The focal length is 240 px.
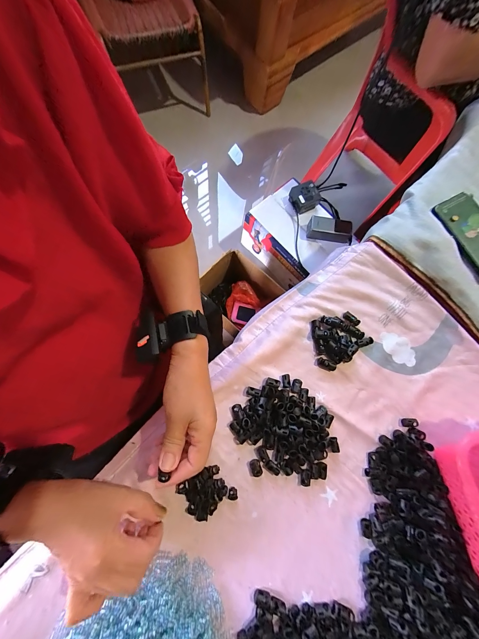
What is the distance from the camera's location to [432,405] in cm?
37.3

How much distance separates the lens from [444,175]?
0.453 meters

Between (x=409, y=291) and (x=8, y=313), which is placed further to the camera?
(x=409, y=291)

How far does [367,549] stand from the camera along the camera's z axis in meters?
0.326

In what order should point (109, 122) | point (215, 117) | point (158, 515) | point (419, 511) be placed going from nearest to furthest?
point (109, 122) → point (158, 515) → point (419, 511) → point (215, 117)

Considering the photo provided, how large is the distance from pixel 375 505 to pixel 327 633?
15.4cm

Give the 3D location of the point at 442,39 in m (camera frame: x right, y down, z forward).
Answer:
(0.378, -0.521, 0.448)

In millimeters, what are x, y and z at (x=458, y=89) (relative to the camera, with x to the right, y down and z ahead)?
(489, -514, 537)

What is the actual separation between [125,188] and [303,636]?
540mm

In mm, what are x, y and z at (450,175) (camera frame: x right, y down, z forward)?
(397, -271, 452)

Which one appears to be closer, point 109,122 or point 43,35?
point 43,35

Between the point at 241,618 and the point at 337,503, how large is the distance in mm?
180

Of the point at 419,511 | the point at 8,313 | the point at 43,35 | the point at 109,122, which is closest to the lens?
the point at 43,35

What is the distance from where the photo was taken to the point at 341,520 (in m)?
0.329

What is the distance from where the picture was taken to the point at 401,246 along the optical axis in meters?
0.413

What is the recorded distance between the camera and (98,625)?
10.81 inches

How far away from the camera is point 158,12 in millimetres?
768

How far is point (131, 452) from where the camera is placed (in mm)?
332

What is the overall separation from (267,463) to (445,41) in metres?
0.803

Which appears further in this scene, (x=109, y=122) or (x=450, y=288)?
(x=450, y=288)

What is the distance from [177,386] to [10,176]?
214 mm

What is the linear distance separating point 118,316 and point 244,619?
1.347 ft

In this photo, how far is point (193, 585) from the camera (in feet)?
0.969
